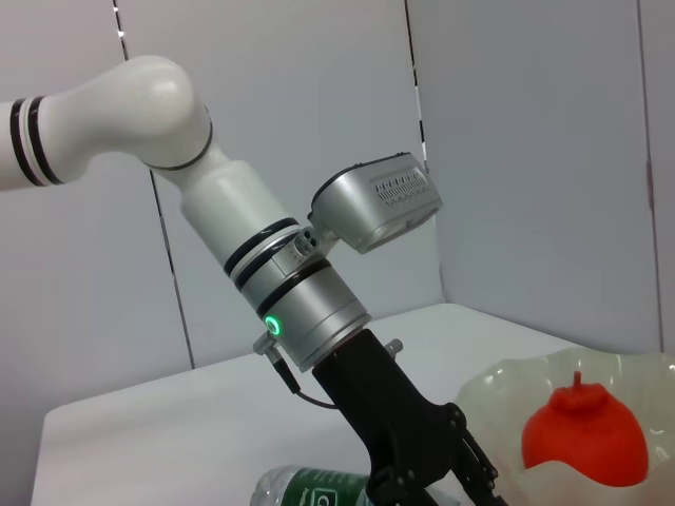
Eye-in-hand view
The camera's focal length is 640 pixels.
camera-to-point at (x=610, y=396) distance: 47.6 cm
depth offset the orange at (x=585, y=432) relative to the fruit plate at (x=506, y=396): -10.2 cm
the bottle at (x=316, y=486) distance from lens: 41.6 cm
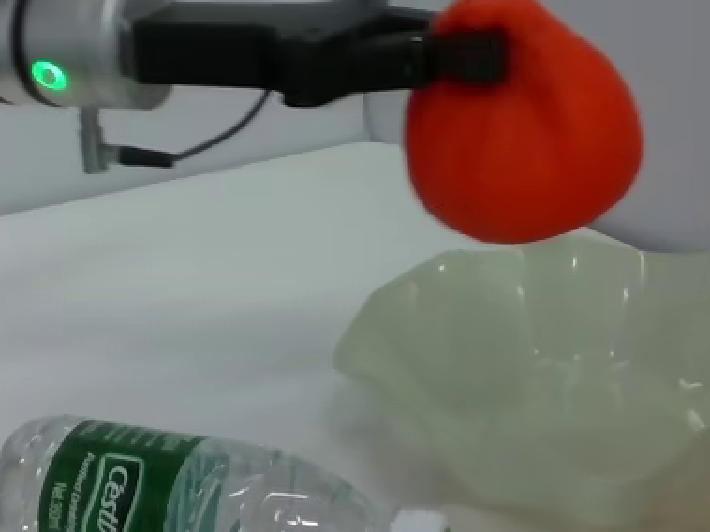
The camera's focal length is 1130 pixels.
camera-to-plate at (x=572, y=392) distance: 57.4 cm
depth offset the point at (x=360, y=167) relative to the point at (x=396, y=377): 41.0 cm
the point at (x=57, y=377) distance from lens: 62.2 cm
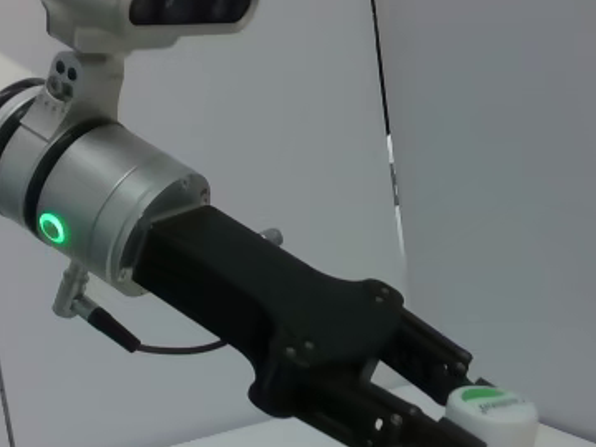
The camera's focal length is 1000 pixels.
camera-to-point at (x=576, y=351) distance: 80.3 cm
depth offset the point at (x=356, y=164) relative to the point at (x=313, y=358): 63.9 cm
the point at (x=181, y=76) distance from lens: 91.6 cm
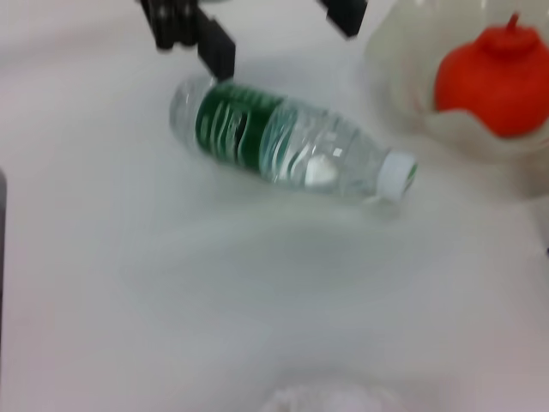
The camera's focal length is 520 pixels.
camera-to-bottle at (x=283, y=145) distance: 34.2 cm
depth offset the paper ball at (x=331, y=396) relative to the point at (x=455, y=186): -9.1 cm
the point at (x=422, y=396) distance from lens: 27.2 cm
